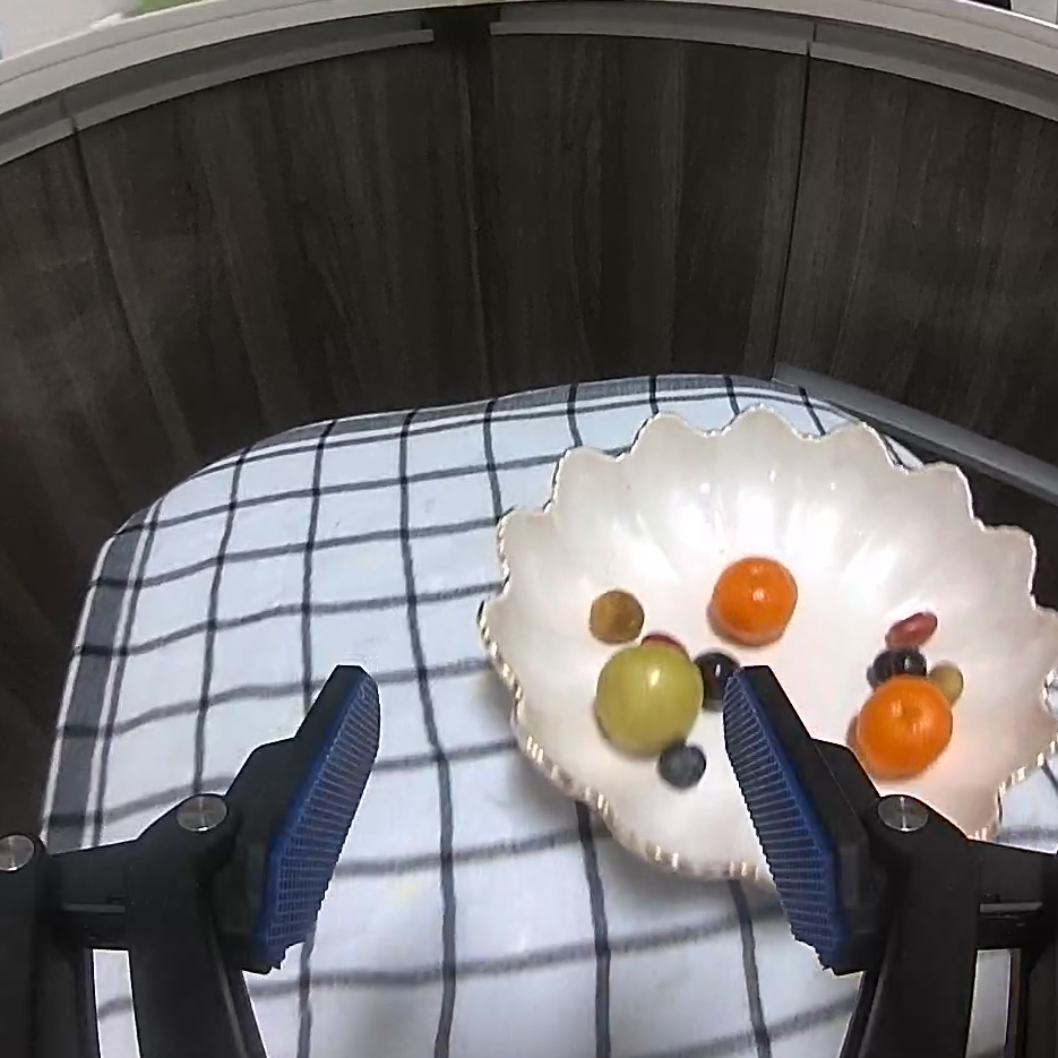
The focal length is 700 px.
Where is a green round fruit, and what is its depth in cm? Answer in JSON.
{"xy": [650, 693], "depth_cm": 28.4}
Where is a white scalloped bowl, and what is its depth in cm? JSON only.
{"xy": [876, 540], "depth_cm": 37.5}
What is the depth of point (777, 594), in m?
0.333
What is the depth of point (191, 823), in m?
0.071
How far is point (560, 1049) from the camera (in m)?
0.204
